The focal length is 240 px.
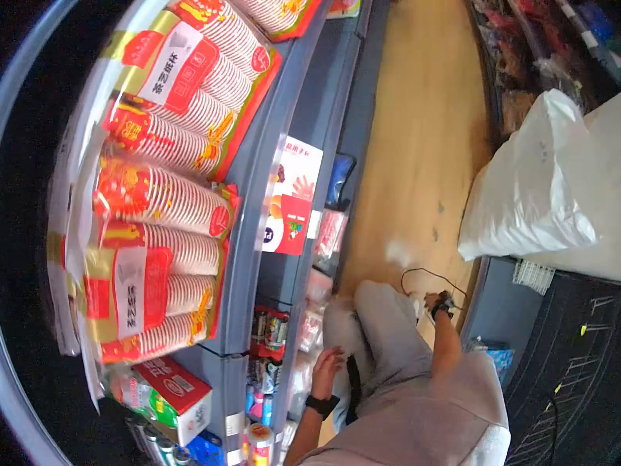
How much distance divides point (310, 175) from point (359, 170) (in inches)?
18.94

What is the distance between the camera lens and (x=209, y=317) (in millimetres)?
275

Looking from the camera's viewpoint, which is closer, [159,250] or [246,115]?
[159,250]

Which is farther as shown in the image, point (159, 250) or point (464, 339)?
point (464, 339)

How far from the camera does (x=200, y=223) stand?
22.7 centimetres

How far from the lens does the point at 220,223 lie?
255 mm

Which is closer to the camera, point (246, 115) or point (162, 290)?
point (162, 290)

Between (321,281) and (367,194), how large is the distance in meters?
0.451

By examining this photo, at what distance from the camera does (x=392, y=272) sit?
1034mm

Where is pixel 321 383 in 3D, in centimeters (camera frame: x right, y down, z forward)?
(1.9, 31.8, 43.2)

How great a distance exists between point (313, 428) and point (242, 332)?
0.284 meters

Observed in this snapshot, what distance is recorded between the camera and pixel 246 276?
314mm

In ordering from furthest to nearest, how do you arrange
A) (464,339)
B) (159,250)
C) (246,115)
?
(464,339), (246,115), (159,250)

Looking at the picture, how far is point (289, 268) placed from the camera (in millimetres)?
608

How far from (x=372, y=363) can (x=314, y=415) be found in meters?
0.222

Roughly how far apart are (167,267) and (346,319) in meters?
0.605

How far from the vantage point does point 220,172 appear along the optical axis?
29.1cm

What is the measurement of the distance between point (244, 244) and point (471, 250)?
0.958 m

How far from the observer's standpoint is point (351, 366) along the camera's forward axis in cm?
55.8

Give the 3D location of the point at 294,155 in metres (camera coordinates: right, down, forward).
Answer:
(-0.038, -0.178, 0.528)

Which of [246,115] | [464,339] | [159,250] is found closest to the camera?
[159,250]

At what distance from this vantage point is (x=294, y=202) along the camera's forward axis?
0.554 m

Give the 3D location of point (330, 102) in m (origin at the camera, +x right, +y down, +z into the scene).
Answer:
(0.053, -0.374, 0.605)
